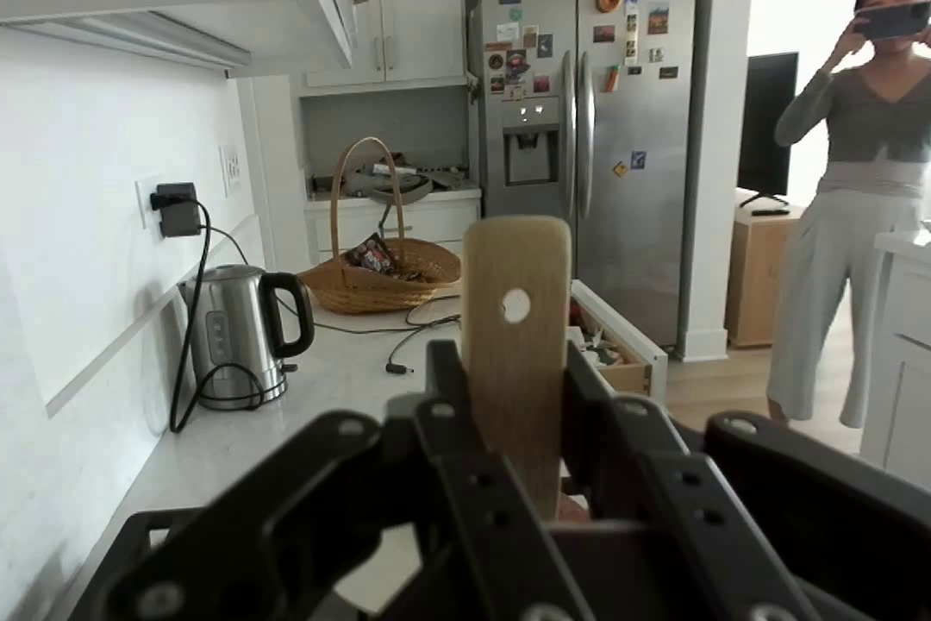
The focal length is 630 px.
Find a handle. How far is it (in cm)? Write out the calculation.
Position in the image: (281, 281)
Edges: (280, 272), (295, 356)
Span in the image = √((295 − 280)² + (356 − 272)²) = 85 px
Actual span ≈ 12.4 cm
Distance = focal length × actual span ÷ span in the image = 630 × 12.4 ÷ 85 = 91.9 cm
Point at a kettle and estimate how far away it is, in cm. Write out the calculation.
Position in the image: (239, 346)
Edges: (240, 265), (262, 402)
Span in the image = √((262 − 240)² + (402 − 265)²) = 139 px
Actual span ≈ 19.9 cm
Distance = focal length × actual span ÷ span in the image = 630 × 19.9 ÷ 139 = 90.2 cm
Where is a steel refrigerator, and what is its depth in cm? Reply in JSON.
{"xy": [580, 145], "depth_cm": 270.8}
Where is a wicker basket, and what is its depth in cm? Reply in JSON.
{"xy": [354, 290], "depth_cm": 123.7}
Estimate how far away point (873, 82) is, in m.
1.781
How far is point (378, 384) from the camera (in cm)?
95.8
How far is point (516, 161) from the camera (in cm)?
277.1
